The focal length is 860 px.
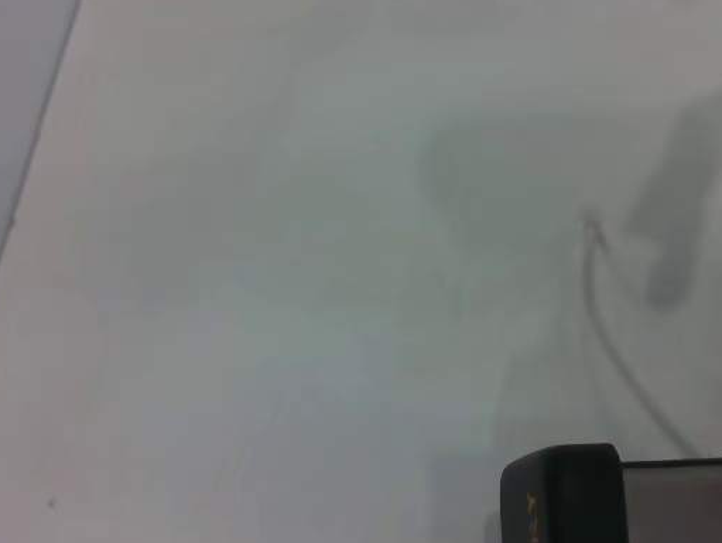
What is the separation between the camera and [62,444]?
1.194 feet

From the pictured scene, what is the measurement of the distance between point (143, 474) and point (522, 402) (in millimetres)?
154

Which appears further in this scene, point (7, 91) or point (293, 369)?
point (7, 91)

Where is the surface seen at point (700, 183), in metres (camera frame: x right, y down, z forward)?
(0.119, -0.031, 0.303)

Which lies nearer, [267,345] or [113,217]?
[267,345]

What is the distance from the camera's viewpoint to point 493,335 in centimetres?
31.0

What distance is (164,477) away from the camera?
1.116 ft

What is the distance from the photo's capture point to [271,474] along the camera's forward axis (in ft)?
1.058

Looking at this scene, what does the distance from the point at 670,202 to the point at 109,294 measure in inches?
9.35

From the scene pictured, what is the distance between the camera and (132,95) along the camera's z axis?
42.8cm

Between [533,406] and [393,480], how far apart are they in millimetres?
56

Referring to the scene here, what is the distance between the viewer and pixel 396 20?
386 millimetres

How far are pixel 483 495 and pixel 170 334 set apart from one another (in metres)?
0.152

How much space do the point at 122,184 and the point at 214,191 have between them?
0.051m

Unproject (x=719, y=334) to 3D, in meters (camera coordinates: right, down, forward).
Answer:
(0.117, 0.021, 0.279)

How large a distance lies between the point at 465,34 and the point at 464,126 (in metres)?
0.046

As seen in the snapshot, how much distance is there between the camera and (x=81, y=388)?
37.1cm

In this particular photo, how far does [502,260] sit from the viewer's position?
320mm

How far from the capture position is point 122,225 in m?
0.399

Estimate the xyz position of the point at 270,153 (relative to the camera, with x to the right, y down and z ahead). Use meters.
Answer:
(-0.040, -0.052, 0.384)

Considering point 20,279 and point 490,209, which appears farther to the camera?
point 20,279
